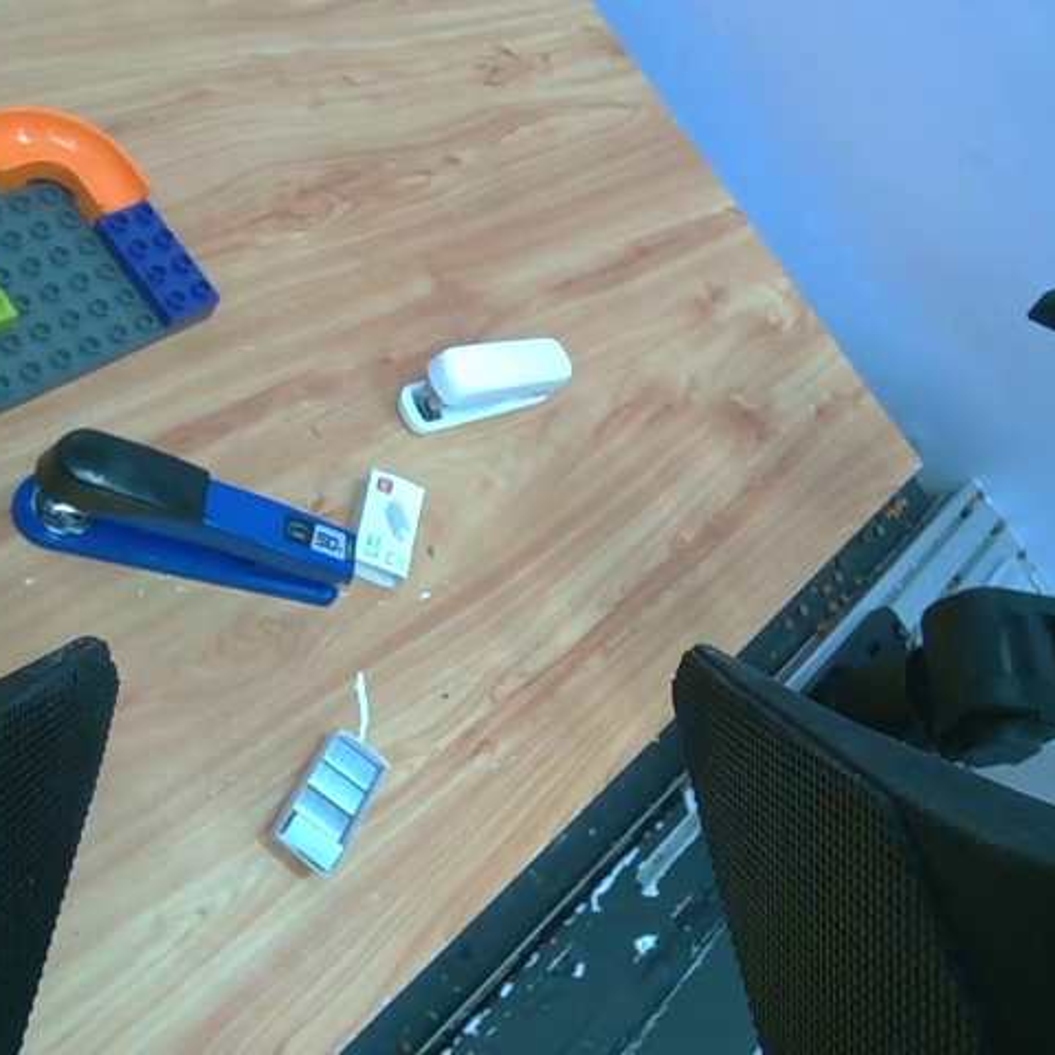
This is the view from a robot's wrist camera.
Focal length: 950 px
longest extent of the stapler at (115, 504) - 14.5 centimetres.
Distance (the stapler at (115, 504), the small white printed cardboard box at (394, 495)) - 15.6 centimetres.
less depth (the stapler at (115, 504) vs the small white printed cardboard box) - The stapler.
